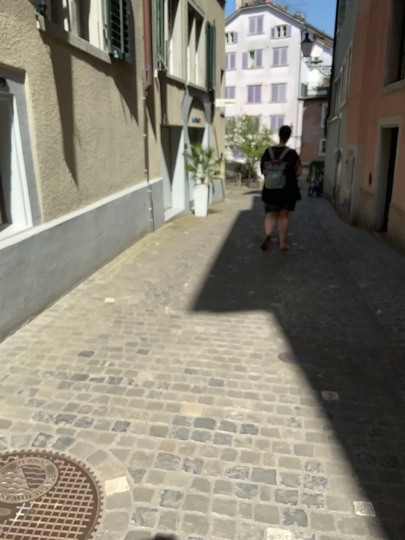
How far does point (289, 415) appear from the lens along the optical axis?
231 cm

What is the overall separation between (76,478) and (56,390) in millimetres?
720

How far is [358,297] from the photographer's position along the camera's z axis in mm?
4215

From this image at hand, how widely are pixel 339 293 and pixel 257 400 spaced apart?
2.19m

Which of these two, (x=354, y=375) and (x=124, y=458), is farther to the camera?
(x=354, y=375)

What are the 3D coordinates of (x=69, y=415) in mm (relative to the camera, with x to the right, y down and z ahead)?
(-666, 733, 2258)

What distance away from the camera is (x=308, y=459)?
1984mm

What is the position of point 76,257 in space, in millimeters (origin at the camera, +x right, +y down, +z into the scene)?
(-1241, -108, 4414)

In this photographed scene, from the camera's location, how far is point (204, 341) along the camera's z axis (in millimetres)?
3184

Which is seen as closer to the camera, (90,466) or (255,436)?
(90,466)

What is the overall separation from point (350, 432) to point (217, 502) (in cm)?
80

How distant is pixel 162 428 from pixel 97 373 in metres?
0.67

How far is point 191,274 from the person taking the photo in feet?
16.1

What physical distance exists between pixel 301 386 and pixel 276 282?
209 centimetres

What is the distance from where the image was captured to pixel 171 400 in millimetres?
2422

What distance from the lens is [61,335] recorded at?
3.18 m

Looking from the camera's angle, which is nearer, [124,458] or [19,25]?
[124,458]

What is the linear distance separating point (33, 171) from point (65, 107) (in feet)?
3.12

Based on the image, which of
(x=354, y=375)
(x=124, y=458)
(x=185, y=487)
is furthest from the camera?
(x=354, y=375)

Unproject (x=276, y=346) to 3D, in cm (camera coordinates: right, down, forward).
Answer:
(51, 54, 315)

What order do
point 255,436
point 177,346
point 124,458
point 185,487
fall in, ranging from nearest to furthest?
point 185,487
point 124,458
point 255,436
point 177,346

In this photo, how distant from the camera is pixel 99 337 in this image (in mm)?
3186

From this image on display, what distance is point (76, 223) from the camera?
445cm
